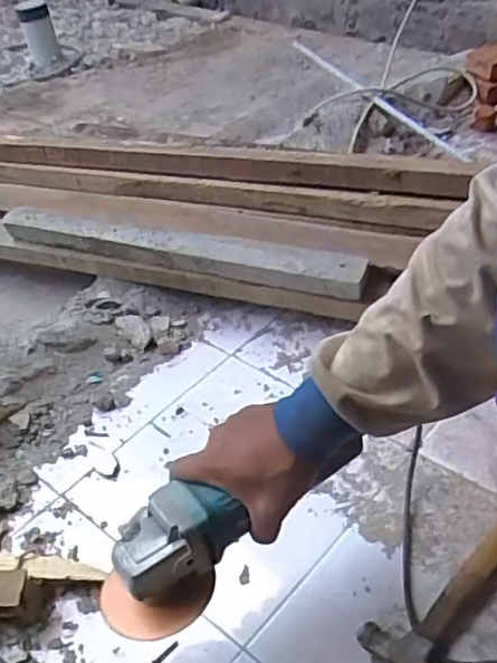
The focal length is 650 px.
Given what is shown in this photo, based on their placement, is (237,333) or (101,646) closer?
(101,646)

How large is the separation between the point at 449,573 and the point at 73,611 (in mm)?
384

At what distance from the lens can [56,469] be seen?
79.4cm

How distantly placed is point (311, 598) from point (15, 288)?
29.68 inches

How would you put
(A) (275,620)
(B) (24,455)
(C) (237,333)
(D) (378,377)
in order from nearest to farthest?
(D) (378,377), (A) (275,620), (B) (24,455), (C) (237,333)

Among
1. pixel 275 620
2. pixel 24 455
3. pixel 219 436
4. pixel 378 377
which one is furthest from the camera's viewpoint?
pixel 24 455

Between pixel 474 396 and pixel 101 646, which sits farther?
pixel 101 646

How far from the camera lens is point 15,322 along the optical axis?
105.4cm

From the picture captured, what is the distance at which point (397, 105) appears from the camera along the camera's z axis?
1.349 metres

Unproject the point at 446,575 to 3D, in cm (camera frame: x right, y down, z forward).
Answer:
(19.8, 24.5, 62.5)

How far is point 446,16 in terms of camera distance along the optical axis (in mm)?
2498

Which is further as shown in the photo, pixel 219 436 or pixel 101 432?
pixel 101 432

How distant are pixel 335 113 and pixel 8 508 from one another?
0.933 metres

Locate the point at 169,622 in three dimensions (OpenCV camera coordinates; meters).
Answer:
(-0.064, 0.233, 0.504)

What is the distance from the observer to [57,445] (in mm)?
823

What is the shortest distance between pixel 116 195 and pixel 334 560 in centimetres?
69.0

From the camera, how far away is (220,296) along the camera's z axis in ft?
3.142

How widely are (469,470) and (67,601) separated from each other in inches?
18.08

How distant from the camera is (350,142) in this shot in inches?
48.97

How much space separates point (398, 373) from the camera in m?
0.465

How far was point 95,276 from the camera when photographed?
1043 millimetres

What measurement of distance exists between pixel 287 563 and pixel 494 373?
1.052ft

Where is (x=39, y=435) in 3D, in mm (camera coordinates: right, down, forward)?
(-267, 134, 833)
